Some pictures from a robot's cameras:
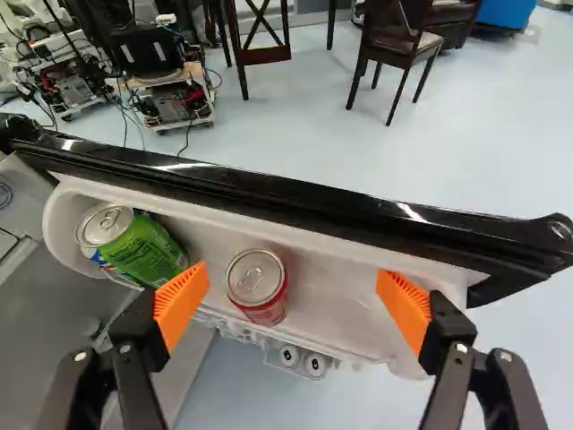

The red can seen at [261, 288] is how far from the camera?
20.1 cm.

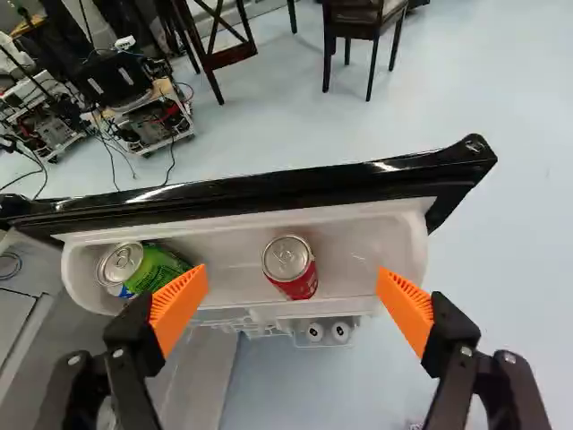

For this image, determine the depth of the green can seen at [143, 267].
22.5 cm.

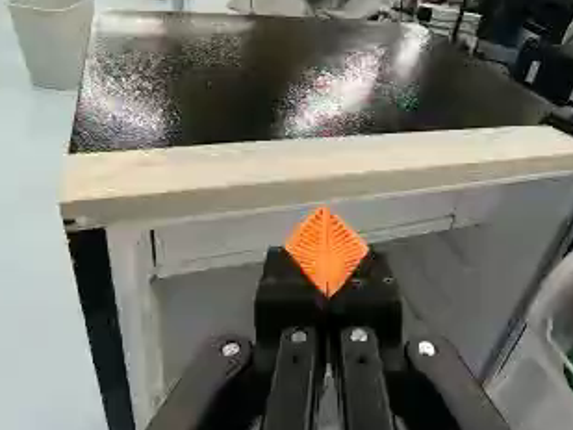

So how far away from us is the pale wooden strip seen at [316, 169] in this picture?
31.2 cm.

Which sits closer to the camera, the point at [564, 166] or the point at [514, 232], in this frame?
The point at [564, 166].

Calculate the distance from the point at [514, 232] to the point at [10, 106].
188.8 cm.

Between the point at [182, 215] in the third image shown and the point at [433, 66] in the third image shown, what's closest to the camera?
The point at [182, 215] in the third image shown.

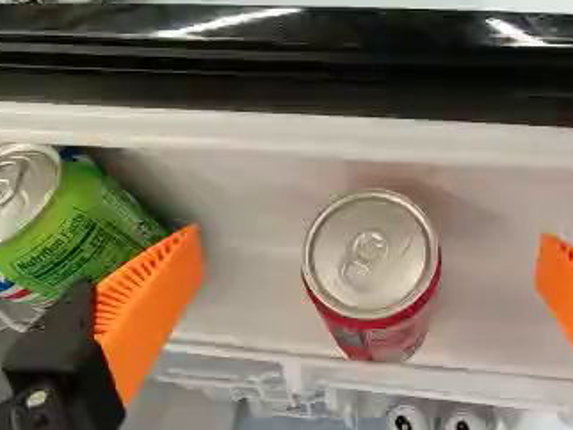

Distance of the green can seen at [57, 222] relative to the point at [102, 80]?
6.9 cm.

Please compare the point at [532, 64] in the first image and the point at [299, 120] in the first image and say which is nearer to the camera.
The point at [299, 120] in the first image.

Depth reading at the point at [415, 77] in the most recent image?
13.6 cm.

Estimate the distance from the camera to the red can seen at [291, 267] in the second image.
21.7 cm.

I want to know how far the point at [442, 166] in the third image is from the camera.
32.8 cm.

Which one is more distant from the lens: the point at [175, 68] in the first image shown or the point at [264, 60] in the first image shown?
The point at [264, 60] in the first image shown.

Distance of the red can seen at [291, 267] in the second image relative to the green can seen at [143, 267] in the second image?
15.7 cm.

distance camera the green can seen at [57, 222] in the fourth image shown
21.0 cm.

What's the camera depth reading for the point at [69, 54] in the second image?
168.3 cm.

